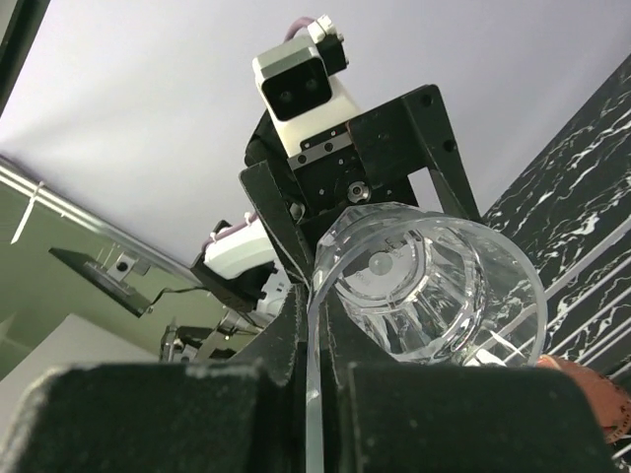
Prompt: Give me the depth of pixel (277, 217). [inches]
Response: The depth is 9.7 in.

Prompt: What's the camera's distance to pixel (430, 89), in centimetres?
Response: The camera is 23.8 cm from pixel (430, 89).

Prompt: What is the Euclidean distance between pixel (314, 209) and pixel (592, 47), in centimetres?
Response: Roughly 80.3 cm.

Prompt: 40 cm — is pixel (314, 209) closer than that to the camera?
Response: Yep

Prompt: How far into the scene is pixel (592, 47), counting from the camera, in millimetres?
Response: Close to 754 mm.

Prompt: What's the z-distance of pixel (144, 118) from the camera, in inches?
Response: Approximately 30.6 in.

